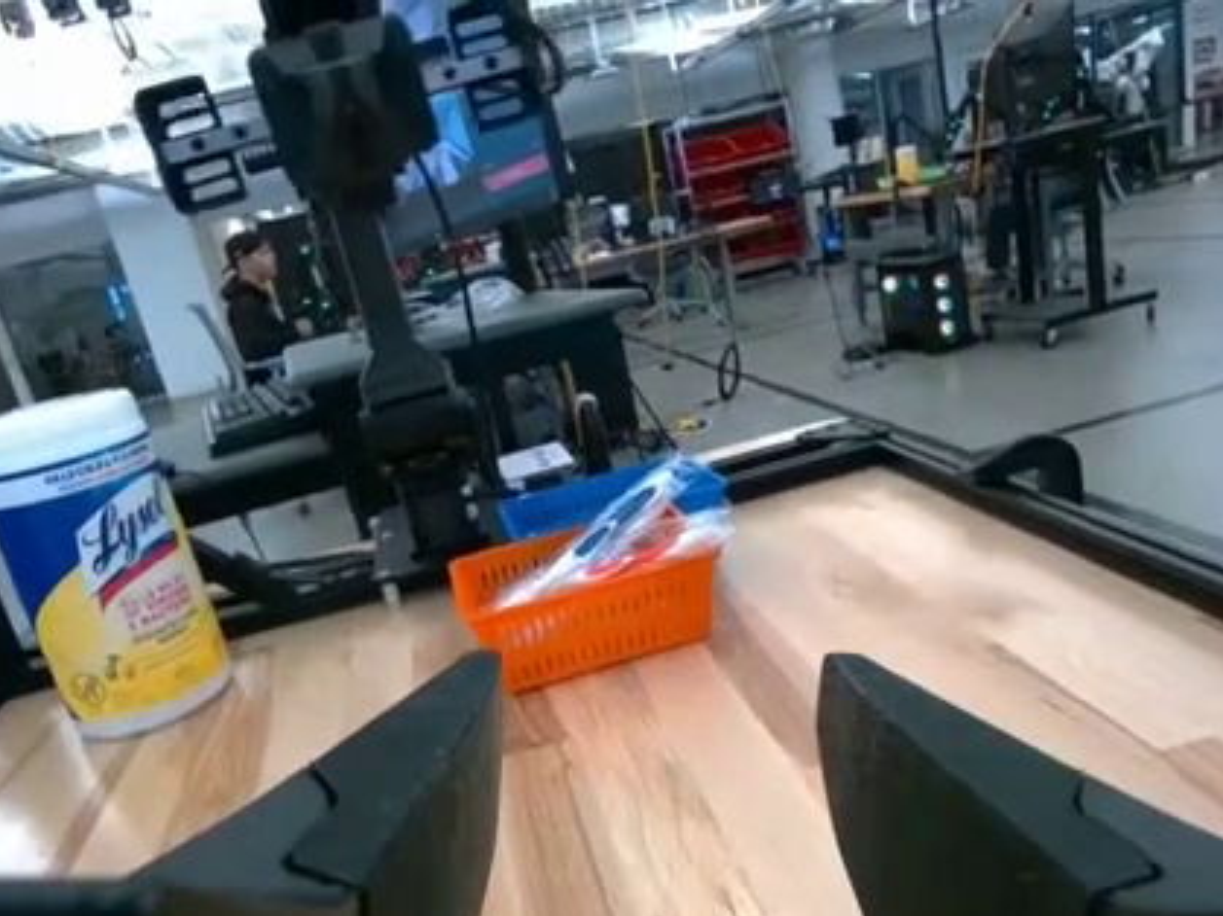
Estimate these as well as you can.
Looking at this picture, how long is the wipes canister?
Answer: approximately 8.2 inches
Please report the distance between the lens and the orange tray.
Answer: approximately 20.8 inches
